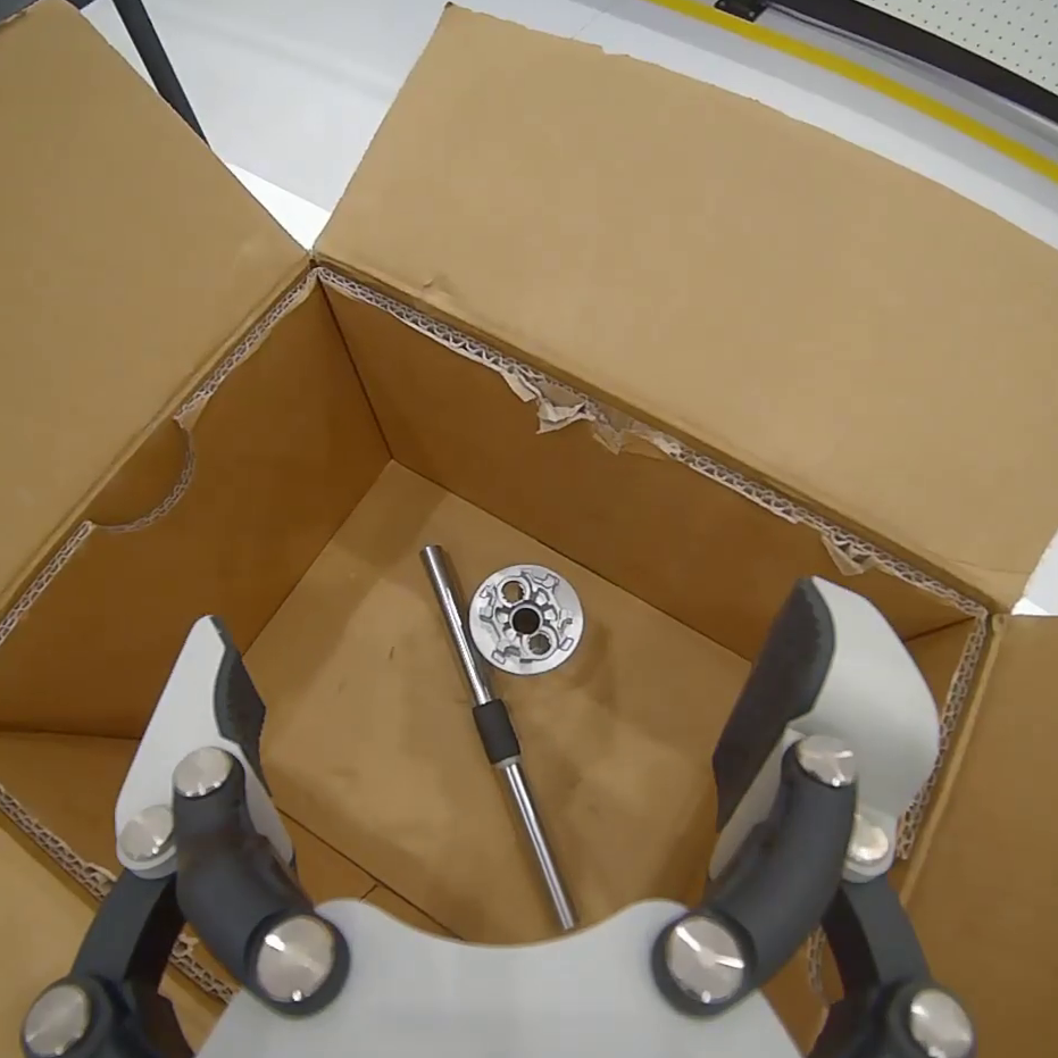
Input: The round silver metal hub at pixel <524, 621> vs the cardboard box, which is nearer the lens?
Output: the cardboard box
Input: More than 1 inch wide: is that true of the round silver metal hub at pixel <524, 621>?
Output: yes
